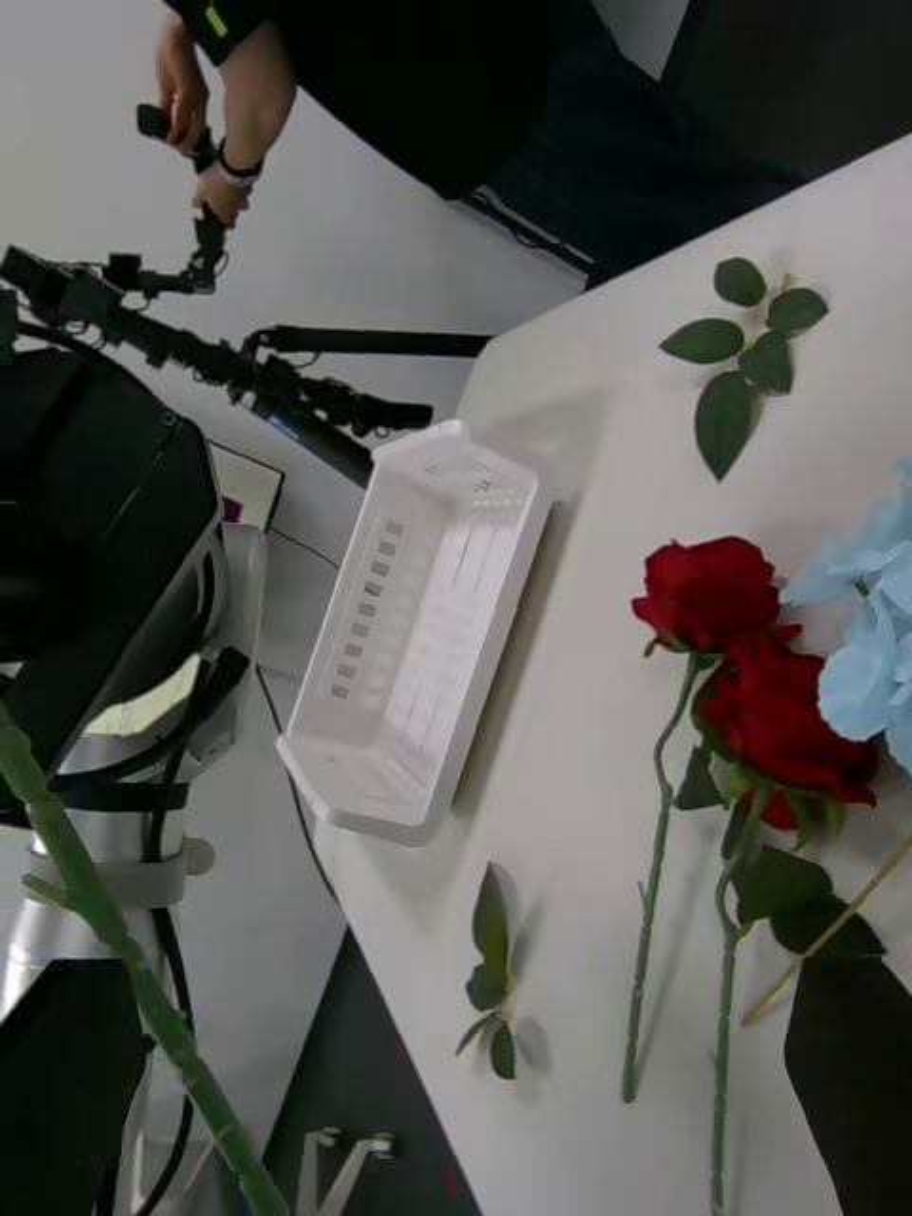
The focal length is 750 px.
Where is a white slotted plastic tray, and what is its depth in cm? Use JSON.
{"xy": [420, 627], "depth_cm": 86.6}
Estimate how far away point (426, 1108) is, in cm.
186.6
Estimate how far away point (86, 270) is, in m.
1.016
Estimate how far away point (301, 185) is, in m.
2.124
